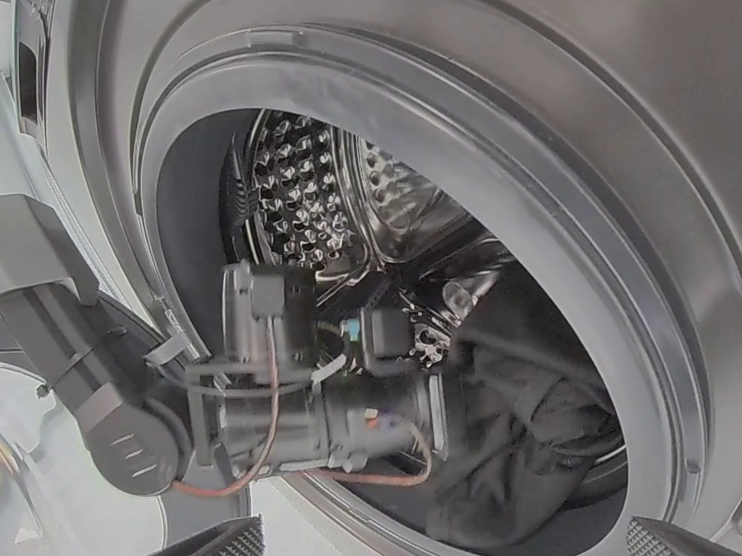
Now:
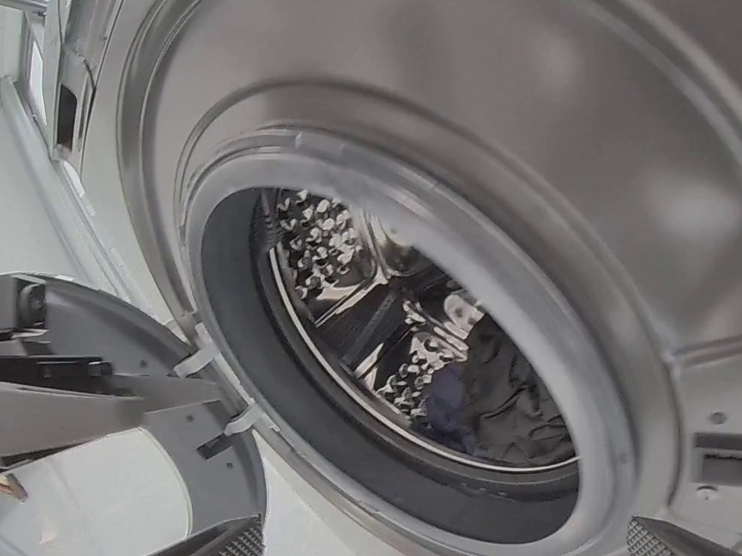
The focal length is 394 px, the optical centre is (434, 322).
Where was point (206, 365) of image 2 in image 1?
[176, 356]
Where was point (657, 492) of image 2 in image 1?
[724, 505]
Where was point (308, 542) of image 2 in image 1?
[301, 546]
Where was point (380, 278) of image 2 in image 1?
[373, 265]
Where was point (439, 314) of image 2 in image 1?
[436, 303]
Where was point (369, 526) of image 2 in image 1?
[361, 535]
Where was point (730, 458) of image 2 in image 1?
out of view
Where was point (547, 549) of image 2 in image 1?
out of view
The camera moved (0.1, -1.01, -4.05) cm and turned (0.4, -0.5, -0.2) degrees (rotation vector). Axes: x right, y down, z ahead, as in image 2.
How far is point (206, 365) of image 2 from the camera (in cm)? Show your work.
In image 1: (176, 356)
Lens distortion: too large to triangulate
Depth by eye ~ 33.5 cm
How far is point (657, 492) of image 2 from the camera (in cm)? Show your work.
In image 1: (724, 505)
Lens distortion: too large to triangulate
Depth by eye ~ 13.7 cm
